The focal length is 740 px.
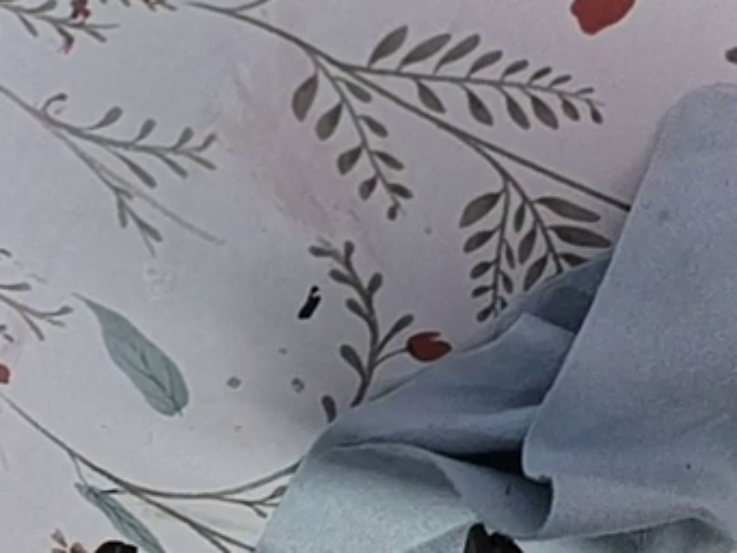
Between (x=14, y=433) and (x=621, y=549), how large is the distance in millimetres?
119

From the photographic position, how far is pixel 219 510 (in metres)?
0.136

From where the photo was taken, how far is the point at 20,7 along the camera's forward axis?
0.113m

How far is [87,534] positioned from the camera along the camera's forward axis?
0.144 meters

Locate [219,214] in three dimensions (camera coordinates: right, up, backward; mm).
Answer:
(-24, 10, -118)

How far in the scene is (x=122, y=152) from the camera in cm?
11.8

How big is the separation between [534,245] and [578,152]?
0.62 inches

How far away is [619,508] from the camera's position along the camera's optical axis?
102 mm

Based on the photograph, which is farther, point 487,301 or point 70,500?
point 70,500

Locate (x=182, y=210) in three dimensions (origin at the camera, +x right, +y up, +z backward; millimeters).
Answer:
(-31, 11, -119)

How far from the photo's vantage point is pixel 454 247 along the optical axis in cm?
11.4

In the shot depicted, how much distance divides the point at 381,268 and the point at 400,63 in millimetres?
32

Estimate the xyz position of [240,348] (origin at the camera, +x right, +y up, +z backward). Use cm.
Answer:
(-2.2, -1.2, -12.5)

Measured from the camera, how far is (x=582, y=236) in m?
0.111

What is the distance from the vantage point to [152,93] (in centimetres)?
11.4

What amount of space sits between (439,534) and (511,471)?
2.3 cm

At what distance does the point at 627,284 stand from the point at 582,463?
0.026 m

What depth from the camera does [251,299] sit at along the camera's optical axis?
0.122 metres

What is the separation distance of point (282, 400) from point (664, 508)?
6.6 cm

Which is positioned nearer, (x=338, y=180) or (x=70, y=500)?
(x=338, y=180)
